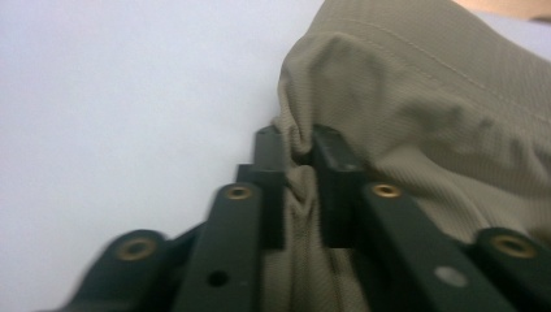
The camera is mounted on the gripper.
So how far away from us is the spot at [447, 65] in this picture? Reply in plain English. The spot at [447, 65] has a depth from the camera of 120 mm.
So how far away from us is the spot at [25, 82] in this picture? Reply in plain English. The spot at [25, 82] has a depth from the camera of 147 mm.
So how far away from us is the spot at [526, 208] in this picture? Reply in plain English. The spot at [526, 208] has a depth from the camera of 101 mm.
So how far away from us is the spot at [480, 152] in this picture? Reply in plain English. The spot at [480, 152] has a depth from the camera of 103 mm.
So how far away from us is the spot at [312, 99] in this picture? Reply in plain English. The spot at [312, 99] has a depth from the camera of 109 mm.
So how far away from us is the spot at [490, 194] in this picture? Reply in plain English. The spot at [490, 194] has a depth from the camera of 102 mm.
